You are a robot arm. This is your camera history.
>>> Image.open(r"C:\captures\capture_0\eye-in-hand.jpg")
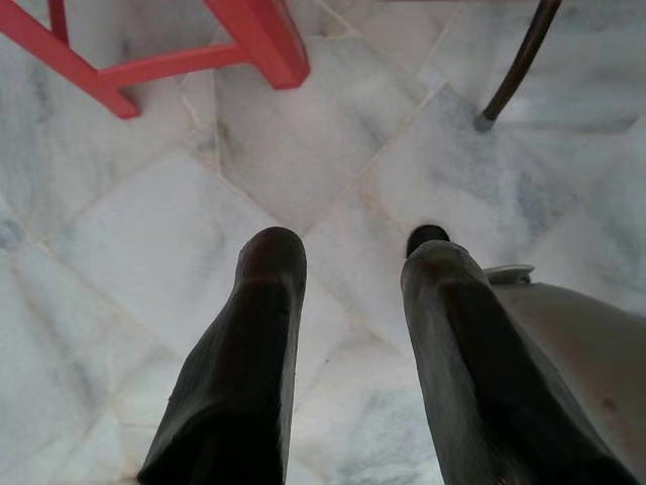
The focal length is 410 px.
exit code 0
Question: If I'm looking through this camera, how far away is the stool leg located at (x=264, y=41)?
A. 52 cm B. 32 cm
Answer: A

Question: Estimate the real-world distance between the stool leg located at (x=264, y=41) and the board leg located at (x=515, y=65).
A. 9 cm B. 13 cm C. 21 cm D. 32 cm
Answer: D

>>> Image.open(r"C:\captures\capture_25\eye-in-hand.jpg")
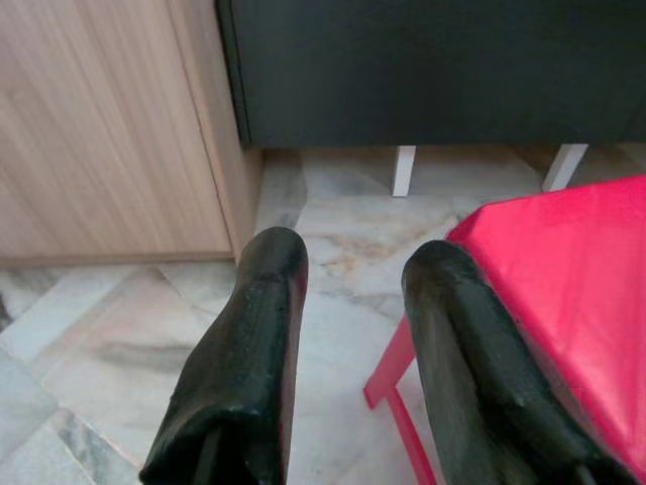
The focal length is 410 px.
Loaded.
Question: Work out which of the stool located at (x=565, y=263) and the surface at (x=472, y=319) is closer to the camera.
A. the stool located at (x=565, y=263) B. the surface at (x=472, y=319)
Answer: B

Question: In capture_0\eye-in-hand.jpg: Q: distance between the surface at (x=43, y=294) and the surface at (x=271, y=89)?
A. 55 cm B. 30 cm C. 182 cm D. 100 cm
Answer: A

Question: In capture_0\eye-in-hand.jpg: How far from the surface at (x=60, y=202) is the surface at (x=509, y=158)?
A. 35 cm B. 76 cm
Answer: B

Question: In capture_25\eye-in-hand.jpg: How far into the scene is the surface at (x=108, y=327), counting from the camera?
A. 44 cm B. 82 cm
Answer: B

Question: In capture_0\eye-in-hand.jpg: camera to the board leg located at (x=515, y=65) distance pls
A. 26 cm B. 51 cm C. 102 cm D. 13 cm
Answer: B

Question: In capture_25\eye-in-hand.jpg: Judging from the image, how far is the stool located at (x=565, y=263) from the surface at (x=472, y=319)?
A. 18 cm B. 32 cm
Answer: B

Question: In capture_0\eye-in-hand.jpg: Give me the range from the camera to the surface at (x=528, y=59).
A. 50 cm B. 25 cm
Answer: A

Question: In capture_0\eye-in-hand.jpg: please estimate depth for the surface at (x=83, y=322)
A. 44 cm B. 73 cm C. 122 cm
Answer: B

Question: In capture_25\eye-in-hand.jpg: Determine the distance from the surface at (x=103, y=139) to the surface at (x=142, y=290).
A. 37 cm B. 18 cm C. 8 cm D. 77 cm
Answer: A

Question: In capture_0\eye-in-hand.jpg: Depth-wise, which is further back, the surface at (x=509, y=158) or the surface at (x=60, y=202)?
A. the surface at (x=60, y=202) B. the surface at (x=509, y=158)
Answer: A

